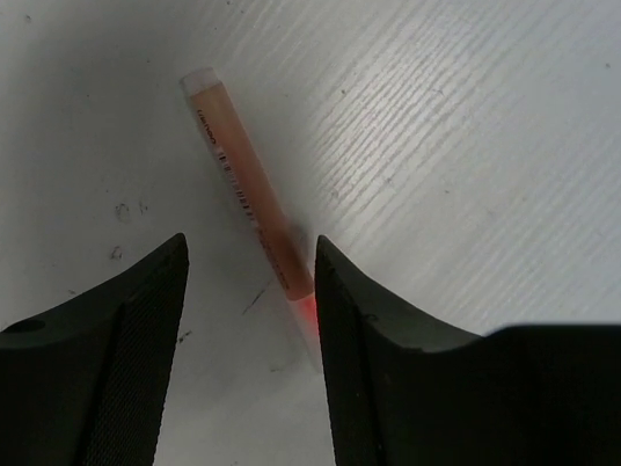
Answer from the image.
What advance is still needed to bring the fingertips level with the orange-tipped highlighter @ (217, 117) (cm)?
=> Something like 2.8 centimetres.
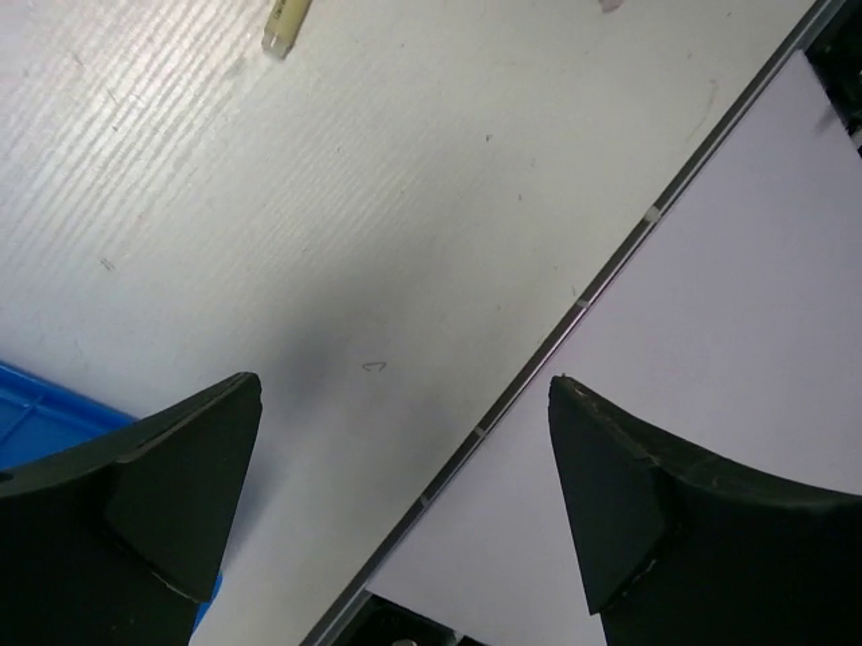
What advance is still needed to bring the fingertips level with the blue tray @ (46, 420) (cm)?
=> Something like 2.5 centimetres.
